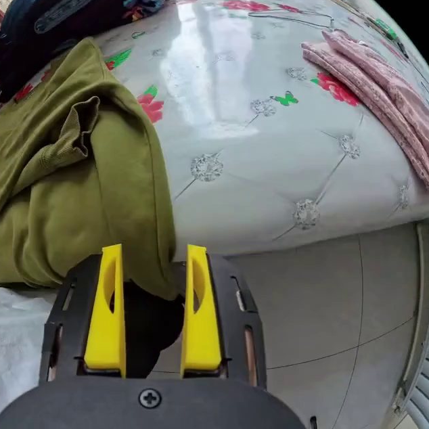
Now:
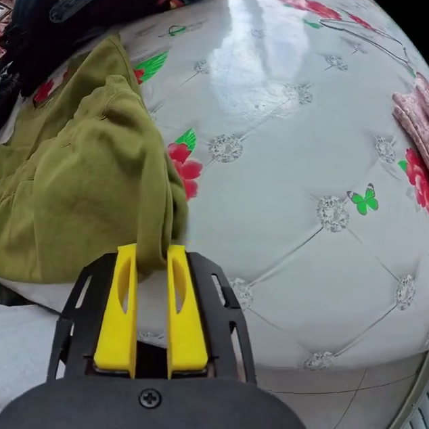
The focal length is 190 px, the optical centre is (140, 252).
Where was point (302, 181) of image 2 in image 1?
[235, 95]
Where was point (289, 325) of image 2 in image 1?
[261, 178]
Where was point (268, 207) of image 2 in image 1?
[214, 111]
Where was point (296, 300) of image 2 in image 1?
[257, 158]
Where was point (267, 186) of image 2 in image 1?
[211, 101]
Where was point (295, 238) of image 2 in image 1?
[239, 123]
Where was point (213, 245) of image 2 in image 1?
[180, 140]
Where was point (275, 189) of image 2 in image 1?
[216, 101]
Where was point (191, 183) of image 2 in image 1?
[156, 111]
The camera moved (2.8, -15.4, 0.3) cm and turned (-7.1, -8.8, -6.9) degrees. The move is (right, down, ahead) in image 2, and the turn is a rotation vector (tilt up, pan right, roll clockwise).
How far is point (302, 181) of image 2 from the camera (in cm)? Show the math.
Same point in image 1: (235, 95)
Lens distortion: too large to triangulate
Estimated depth ≈ 13.8 cm
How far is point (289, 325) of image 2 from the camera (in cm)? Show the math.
Same point in image 1: (261, 178)
Lens distortion: too large to triangulate
Estimated depth ≈ 14.2 cm
